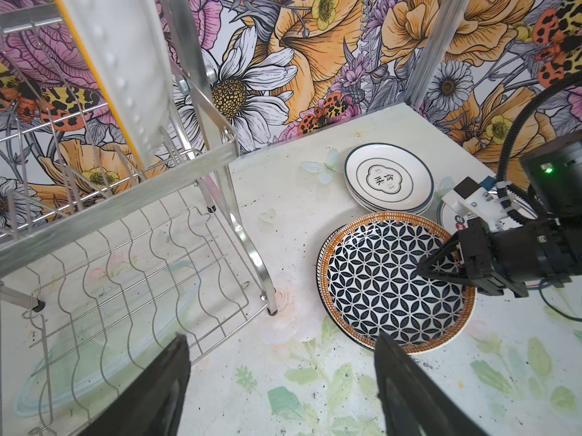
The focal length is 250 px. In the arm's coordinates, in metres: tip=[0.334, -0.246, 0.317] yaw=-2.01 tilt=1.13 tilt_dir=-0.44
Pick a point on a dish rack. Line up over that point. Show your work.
Dish rack: pixel (184, 170)
Where the gripper would land: (281, 398)
Error right in the image ≈ -0.045 m
Error up in the image ≈ 0.067 m
Image right, in the arm's axes = (cos(yaw), sin(yaw)) = (cos(-2.01), sin(-2.01)) = (-0.425, -0.905)
Image up, in the arm's axes = (-sin(yaw), cos(yaw)) = (0.905, -0.425)
Move = error right * image right + error up * image up = -0.045 * (-0.425, -0.905) + 0.067 * (0.905, -0.425) = (0.080, 0.012) m
Target = tip + move = (0.334, -0.246) + (0.080, 0.012) = (0.414, -0.234) m
Length of the move = sqrt(0.080^2 + 0.012^2) = 0.081 m
Lined up already (within 0.02 m)? 0.081 >= 0.02, so no
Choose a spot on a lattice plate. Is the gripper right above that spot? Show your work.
Lattice plate: pixel (377, 286)
Where the gripper would land: (281, 398)
Error right in the image ≈ 0.154 m
Error up in the image ≈ 0.134 m
Image right, in the arm's axes = (cos(yaw), sin(yaw)) = (cos(-2.01), sin(-2.01)) = (-0.425, -0.905)
Image up, in the arm's axes = (-sin(yaw), cos(yaw)) = (0.905, -0.425)
Move = error right * image right + error up * image up = 0.154 * (-0.425, -0.905) + 0.134 * (0.905, -0.425) = (0.056, -0.196) m
Target = tip + move = (0.334, -0.246) + (0.056, -0.196) = (0.390, -0.442) m
Length of the move = sqrt(0.056^2 + (-0.196)^2) = 0.204 m
Lined up (within 0.02 m)? 0.204 >= 0.02, so no
